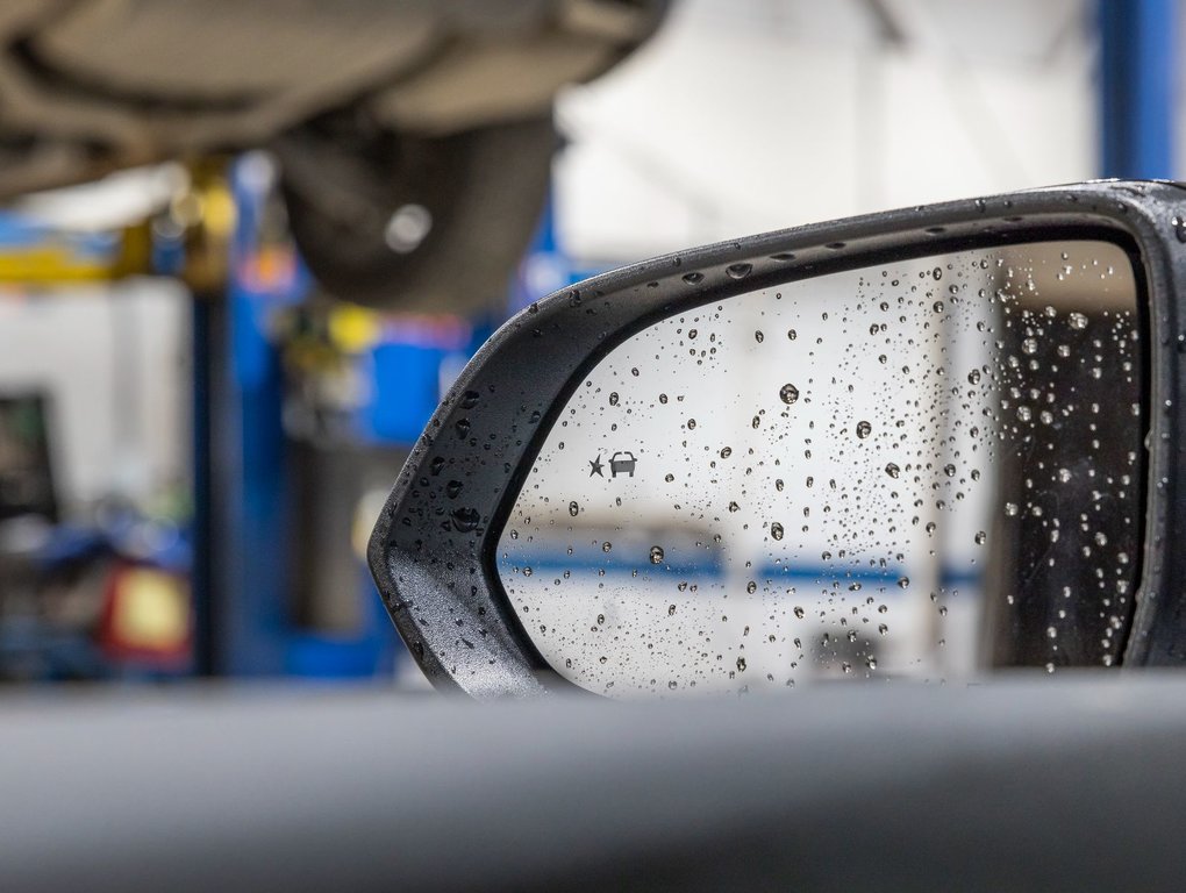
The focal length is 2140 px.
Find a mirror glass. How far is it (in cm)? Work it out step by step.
Pixel: (849, 484)
Endpoints: (502, 574), (1138, 404)
Size in pixels = √((1138 − 502)² + (574 − 404)²) = 658 px
Physical size ≈ 17.0 cm
Depth = focal length × physical size / size in pixels = 2140 × 17.0 / 658 = 55.3 cm
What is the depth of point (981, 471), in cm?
54.6
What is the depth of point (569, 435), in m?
0.561
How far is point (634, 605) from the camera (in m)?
0.562
